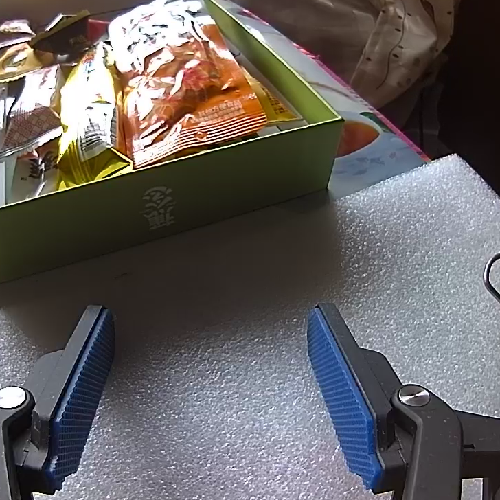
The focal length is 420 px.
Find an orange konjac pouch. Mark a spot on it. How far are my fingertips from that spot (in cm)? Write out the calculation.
Where the fingertips would meet: pixel (211, 321), depth ~ 12.9 cm
Orange konjac pouch: pixel (188, 95), depth ~ 16.5 cm
Ahead = object depth - fingertip depth = 16.5 - 12.9 = 3.6 cm
Right of the fingertips ~ -0.9 cm
Down from the fingertips ~ -8.0 cm
Straight-line distance = sqrt(ahead**2 + right**2 + down**2) = sqrt(3.6**2 + (-0.9)**2 + (-8.0)**2) = 8.8 cm
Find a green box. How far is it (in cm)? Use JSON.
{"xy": [12, 241], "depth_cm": 13.1}
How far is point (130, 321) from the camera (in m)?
0.131
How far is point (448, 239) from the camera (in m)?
0.144
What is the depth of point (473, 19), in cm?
60.2
